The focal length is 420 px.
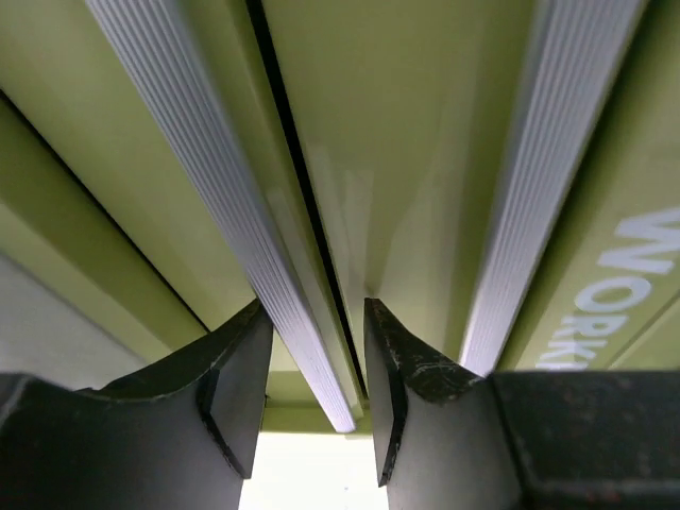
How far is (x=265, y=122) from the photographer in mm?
80

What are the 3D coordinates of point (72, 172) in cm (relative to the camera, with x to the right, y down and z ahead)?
(-6.9, -2.3, 11.0)

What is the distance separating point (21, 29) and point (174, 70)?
3.3cm

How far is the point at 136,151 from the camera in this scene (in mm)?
96

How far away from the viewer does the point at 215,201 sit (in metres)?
0.09

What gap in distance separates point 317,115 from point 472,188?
37mm

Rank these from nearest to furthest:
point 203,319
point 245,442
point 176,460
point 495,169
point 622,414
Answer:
point 622,414 < point 176,460 < point 495,169 < point 245,442 < point 203,319

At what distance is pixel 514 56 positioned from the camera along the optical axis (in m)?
0.07

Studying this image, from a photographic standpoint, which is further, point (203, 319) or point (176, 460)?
point (203, 319)

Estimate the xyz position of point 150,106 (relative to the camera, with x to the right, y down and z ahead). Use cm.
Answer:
(-3.2, -2.7, 7.4)

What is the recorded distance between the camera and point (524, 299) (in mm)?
125

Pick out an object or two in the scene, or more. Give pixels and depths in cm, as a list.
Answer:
- ribbed silver drawer handle (278, 286): 12.1 cm

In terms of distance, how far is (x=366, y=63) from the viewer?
0.07 metres

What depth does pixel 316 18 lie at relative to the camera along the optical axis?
2.74 inches

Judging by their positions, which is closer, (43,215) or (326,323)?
(43,215)

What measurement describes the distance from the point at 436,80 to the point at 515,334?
0.324 feet

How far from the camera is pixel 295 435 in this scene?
9.93 inches

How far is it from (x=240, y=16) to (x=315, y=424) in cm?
22.9
